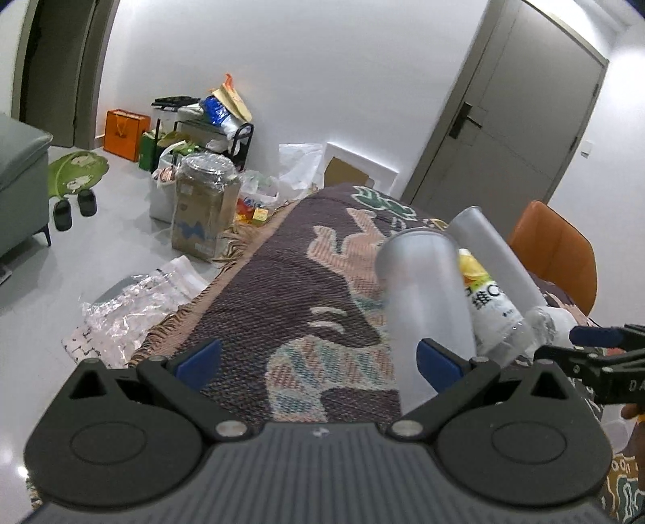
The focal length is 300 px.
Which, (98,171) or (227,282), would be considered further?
(98,171)

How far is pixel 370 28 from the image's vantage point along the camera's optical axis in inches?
49.18

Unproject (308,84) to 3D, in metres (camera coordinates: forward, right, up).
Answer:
(1.498, -0.061, 1.073)

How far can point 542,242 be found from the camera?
29.27 inches

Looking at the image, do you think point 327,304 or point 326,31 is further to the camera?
point 326,31

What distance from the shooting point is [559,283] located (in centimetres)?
77.8

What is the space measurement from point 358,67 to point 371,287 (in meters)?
1.592

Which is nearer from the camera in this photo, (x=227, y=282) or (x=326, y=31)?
(x=227, y=282)

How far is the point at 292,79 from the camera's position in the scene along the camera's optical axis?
150.0 centimetres

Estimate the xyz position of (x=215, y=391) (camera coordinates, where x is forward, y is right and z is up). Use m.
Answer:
(0.164, -0.063, -0.074)

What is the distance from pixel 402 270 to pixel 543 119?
1860mm

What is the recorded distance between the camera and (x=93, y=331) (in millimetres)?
438

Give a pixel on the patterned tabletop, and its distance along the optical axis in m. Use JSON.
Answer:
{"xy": [282, 290], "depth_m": 0.251}

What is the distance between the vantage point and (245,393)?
0.170 m

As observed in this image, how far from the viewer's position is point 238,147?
1.639m

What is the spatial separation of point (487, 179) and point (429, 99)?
0.588m

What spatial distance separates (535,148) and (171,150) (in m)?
2.136

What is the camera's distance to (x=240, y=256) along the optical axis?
29.0 cm

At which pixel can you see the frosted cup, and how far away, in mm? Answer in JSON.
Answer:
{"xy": [423, 306], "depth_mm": 203}
